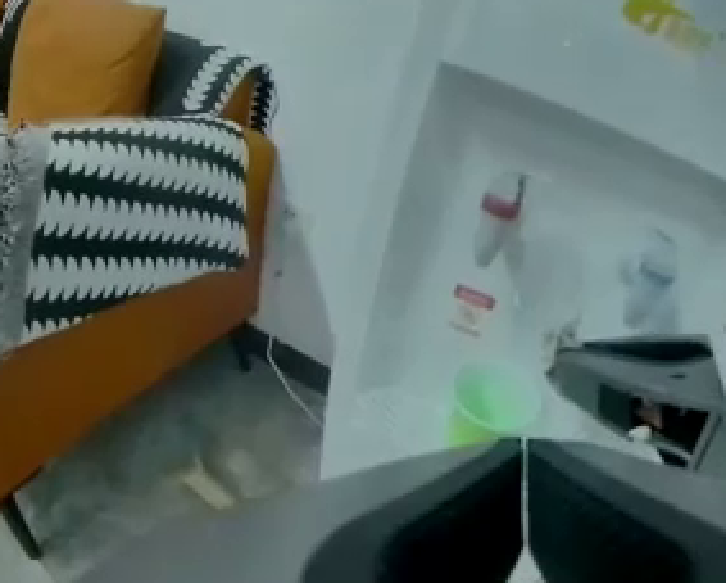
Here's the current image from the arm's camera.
[request] Can you tell how far the spot at pixel x=706, y=60 is from the camera? Report lengths in inches. A rough figure will do. Format: JSON
[reply] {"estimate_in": 5}
[request] If I drew a straight line from the spot at pixel x=650, y=19 to the spot at pixel x=714, y=489, how long would it be? Report lengths in inches. A rough figure will do. Format: JSON
[reply] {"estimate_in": 9}
[request] Which sits in front relative to the camera, the spot at pixel x=185, y=417 or the spot at pixel x=404, y=345? Format: JSON
[reply] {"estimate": "spot at pixel x=404, y=345"}
[request] How much deeper does the spot at pixel x=196, y=445 sit in the image than the spot at pixel x=709, y=484? Report lengths in inches. A rough figure will do. Format: JSON
[reply] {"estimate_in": 31}
[request] Checking: how far is the spot at pixel x=650, y=19 from my camera right now? Report lengths in inches. A rough figure will do. Format: JSON
[reply] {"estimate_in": 5}
